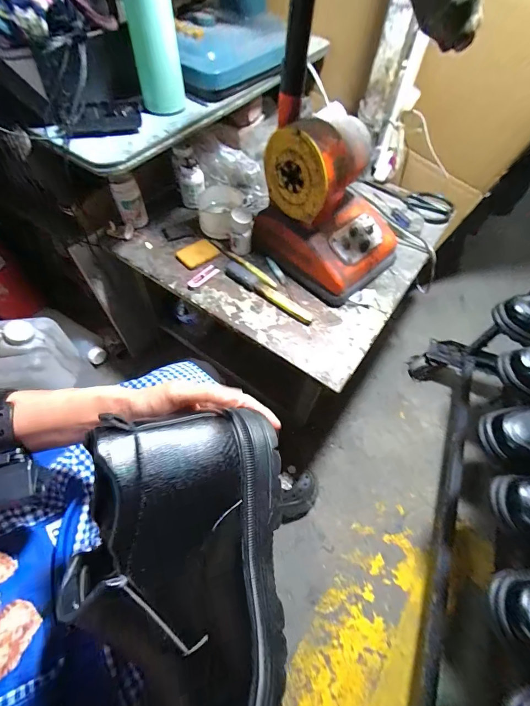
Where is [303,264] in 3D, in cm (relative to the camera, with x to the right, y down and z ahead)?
(6.9, -16.0, 59.4)

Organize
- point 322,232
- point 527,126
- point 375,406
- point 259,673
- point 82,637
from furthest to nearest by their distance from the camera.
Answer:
1. point 375,406
2. point 527,126
3. point 322,232
4. point 82,637
5. point 259,673

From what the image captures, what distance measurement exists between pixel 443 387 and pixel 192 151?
895mm

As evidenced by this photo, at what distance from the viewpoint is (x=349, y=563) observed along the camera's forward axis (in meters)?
0.73

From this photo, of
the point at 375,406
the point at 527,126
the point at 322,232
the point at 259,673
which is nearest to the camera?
the point at 259,673

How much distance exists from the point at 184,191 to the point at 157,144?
172mm

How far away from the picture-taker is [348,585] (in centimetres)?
71.0

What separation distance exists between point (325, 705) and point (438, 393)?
74.5 cm

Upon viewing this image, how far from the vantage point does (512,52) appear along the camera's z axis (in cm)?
58.8

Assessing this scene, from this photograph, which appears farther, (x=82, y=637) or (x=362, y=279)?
(x=362, y=279)

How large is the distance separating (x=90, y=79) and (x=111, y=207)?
20.1 cm

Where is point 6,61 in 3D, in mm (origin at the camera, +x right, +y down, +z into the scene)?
(-319, -359, 406)

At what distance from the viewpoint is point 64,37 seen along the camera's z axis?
41.7cm

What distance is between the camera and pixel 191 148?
67.7cm

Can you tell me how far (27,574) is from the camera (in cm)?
30.2

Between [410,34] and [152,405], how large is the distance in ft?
2.57

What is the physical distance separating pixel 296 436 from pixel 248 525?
64.9 cm

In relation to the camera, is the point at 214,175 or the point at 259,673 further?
the point at 214,175

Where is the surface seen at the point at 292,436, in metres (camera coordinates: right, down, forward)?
(0.074, 0.229, 0.896)

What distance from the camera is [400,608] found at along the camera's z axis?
27.10 inches

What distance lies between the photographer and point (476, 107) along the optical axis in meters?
0.67

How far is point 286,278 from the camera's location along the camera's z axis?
63.0 centimetres

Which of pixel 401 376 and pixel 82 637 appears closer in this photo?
pixel 82 637
